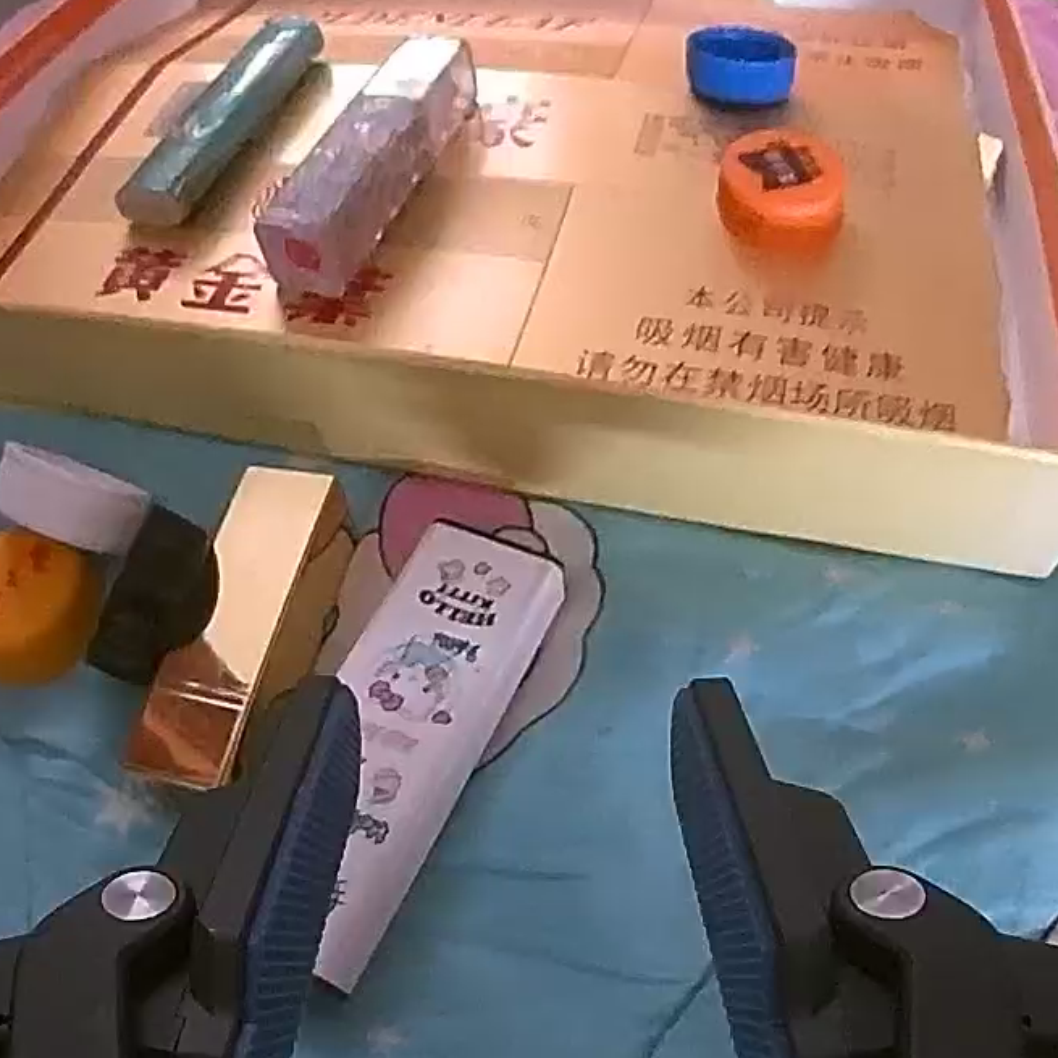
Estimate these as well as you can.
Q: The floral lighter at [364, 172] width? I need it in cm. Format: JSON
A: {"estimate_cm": 3}
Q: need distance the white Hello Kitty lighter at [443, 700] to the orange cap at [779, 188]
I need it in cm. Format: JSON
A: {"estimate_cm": 14}
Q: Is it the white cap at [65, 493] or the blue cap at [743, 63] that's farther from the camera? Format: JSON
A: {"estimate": "blue cap"}
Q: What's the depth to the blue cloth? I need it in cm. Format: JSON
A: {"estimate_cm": 14}
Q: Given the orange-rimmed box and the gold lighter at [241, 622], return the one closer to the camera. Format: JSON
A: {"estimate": "gold lighter"}
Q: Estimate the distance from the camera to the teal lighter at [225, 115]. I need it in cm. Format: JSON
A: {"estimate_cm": 25}
